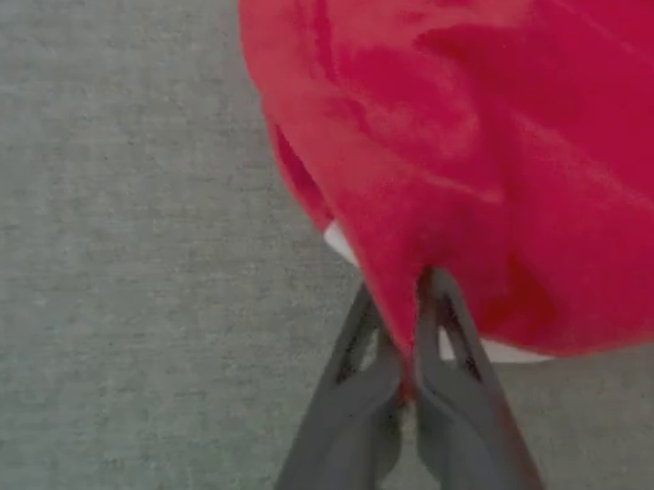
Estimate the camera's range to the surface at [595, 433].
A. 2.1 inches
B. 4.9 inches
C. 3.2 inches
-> B
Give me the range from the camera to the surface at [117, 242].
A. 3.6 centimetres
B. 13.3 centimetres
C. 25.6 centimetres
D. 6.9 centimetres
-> B
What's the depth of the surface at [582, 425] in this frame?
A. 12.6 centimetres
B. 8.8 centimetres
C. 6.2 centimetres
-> A
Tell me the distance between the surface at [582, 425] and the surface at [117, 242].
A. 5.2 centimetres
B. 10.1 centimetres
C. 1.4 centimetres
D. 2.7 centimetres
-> B
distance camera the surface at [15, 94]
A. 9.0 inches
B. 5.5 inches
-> B
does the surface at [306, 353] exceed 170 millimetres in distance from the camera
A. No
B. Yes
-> A
